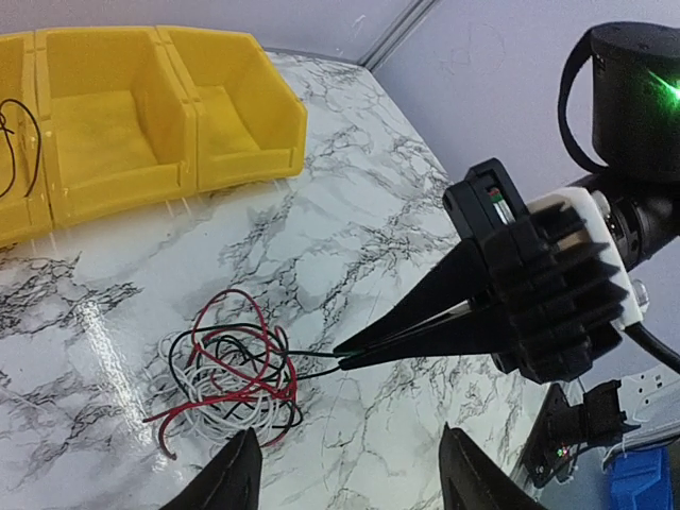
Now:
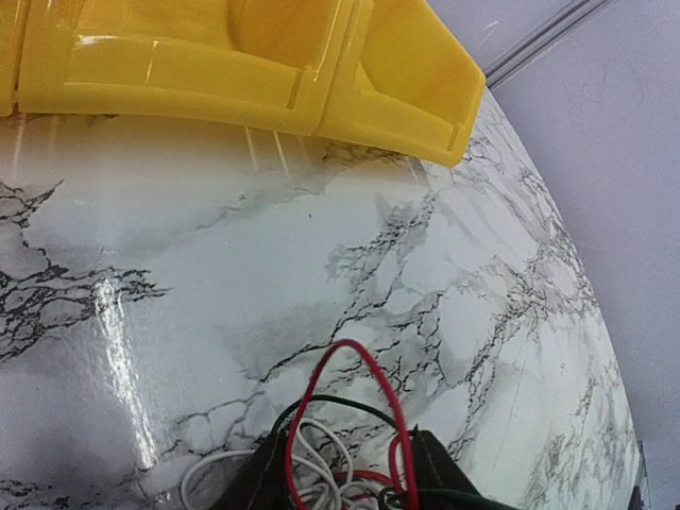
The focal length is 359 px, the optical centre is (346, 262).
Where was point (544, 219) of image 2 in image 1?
[417, 177]
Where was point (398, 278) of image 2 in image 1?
[264, 255]
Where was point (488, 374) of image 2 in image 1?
[340, 302]
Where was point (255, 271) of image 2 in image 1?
[181, 270]
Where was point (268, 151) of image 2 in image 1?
[177, 204]
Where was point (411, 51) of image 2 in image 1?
[262, 98]
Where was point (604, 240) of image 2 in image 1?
hidden
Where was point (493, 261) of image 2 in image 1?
[348, 227]
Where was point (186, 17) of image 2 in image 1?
[111, 125]
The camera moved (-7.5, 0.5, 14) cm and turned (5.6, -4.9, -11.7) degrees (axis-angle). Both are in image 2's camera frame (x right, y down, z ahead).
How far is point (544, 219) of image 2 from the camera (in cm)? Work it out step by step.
Same point in image 1: (417, 177)
Lens distortion: too large to triangulate
Estimated depth: about 41.5 cm
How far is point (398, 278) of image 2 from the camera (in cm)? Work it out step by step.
Same point in image 1: (264, 255)
Lens distortion: small
Without the rotation = (264, 255) rotated by (-5.6, 4.9, 11.7) degrees = (295, 277)
Disparity in x = 295 - 398 = -103 px
Pixels from centre = 295 - 346 = -51 px
Depth = (focal length * move right - pixels from centre * move ahead) / disparity = (359 * (-7.5) - (-51) * 14) / (-103) = (-2692.5 - (-714)) / (-103) = -1978.5 / (-103) = 19.2 cm
